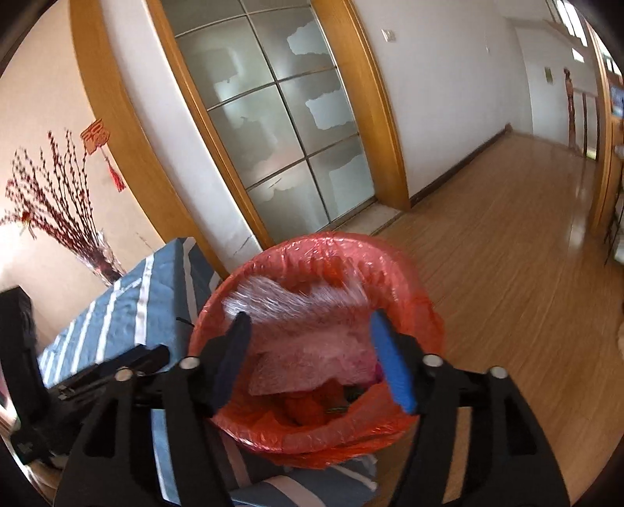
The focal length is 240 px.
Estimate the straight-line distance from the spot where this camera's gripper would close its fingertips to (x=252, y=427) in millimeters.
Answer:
125

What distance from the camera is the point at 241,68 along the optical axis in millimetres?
957

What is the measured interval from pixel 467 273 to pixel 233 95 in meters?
1.507

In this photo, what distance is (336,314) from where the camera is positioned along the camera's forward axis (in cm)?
35.5

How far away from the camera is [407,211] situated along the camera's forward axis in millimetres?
1578

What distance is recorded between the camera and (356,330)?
0.336 m

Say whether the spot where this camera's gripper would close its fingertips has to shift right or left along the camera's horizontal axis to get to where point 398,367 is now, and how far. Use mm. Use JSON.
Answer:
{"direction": "right", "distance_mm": 30}

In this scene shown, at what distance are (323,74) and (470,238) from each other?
4.354 feet

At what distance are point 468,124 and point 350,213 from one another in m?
1.470

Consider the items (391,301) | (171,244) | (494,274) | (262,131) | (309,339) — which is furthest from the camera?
(262,131)

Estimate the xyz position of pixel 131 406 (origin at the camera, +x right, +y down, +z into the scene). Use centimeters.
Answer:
(-5.4, 4.6, 4.6)

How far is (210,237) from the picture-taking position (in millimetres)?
989

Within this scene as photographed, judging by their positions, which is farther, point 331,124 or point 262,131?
point 331,124

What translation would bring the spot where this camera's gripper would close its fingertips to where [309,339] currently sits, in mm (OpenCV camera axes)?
(-4, 92, 217)

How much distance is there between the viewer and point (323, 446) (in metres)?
0.136

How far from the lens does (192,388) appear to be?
6.0cm

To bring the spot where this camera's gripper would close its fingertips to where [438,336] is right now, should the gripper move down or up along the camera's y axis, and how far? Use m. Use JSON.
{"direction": "down", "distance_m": 0.033}

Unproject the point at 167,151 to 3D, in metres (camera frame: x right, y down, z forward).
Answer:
(-0.561, -0.399, 0.750)

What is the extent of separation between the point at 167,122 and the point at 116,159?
245 millimetres

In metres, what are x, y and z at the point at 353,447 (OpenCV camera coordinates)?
(0.034, 0.157, 0.146)

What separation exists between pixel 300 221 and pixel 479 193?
4.459ft

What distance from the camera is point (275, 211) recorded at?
1.418 metres

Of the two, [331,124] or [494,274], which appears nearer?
[494,274]

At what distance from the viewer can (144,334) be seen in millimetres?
287

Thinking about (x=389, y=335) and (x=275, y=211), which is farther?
(x=275, y=211)

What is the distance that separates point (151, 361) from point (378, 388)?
17.0 centimetres

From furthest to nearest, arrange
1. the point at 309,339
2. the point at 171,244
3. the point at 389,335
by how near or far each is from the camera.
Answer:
1. the point at 171,244
2. the point at 309,339
3. the point at 389,335
